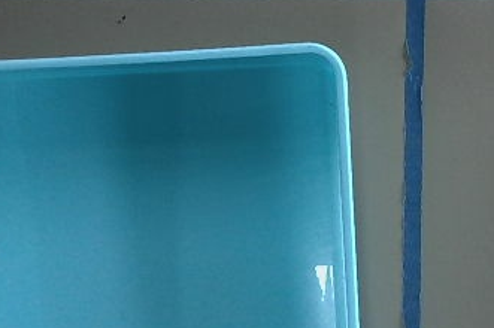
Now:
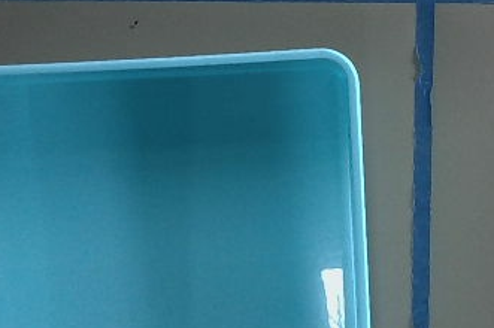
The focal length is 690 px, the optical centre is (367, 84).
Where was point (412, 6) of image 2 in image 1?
[402, 0]
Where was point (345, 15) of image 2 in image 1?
[335, 10]
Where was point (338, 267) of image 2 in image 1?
[328, 264]
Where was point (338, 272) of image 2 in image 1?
[328, 268]
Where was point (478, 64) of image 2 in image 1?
[469, 59]
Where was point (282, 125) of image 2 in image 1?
[272, 121]
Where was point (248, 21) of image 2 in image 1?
[237, 16]
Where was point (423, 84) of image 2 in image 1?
[413, 79]
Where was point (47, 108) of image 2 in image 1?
[34, 104]
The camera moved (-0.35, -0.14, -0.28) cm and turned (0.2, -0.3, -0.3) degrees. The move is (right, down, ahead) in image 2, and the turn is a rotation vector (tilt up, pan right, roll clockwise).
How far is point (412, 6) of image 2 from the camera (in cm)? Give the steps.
In image 1: (402, 0)
Lens distortion: small
Corrected for the turn = (402, 0) rotated by (-0.2, 0.3, 0.3) degrees = (406, 3)
Disparity in x = 406 - 412 = -6 px, too small to triangulate
Depth ≈ 38.3 cm
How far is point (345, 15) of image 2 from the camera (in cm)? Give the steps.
In image 1: (335, 10)
Lens distortion: small
Corrected for the turn = (335, 10) rotated by (-0.2, 0.3, 0.3) degrees = (339, 12)
Disparity in x = 339 - 345 = -6 px, too small to triangulate
Depth ≈ 38.4 cm
